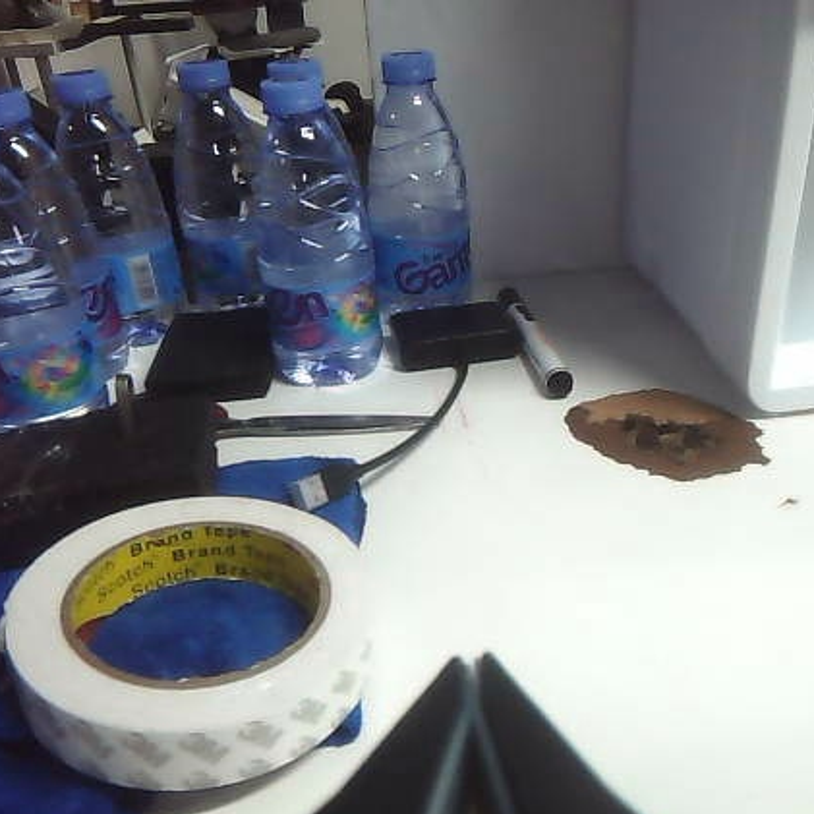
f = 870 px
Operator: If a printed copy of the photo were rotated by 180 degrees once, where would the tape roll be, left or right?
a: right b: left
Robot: a
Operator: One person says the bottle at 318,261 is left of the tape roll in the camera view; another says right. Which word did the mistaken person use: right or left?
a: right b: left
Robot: b
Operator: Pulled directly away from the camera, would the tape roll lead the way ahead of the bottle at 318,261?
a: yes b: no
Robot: b
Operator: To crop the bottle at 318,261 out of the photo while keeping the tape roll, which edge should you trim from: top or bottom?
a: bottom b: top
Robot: b
